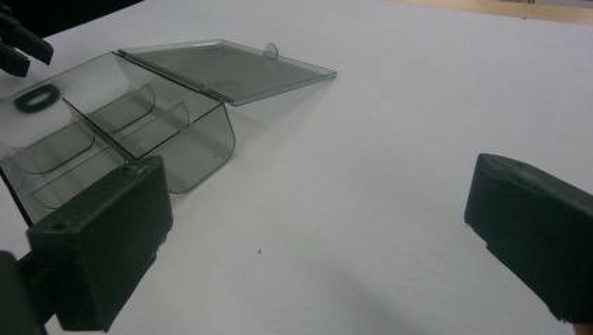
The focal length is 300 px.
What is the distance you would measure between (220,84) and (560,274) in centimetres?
29.4

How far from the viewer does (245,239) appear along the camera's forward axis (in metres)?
0.176

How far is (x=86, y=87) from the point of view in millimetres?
286

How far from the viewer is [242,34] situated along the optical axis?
1.285ft

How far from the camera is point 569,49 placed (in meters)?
0.272

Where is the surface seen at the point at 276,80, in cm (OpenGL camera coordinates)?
(-1.9, 8.6, -29.7)

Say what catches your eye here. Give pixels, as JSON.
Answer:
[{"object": "box", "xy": [118, 131]}]

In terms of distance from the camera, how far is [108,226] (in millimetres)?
59

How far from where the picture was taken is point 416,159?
7.96 inches

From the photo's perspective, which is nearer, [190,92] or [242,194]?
[242,194]

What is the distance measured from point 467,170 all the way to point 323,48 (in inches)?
8.34

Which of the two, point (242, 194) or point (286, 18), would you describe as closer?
point (242, 194)

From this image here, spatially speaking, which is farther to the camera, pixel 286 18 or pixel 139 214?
pixel 286 18

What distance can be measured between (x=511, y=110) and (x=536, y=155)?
48 mm

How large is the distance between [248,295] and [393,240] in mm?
82

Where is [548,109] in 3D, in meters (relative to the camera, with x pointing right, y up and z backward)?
(0.186, 0.043, -0.220)

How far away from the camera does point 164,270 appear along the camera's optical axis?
0.551ft

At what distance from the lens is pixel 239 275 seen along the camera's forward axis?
160mm
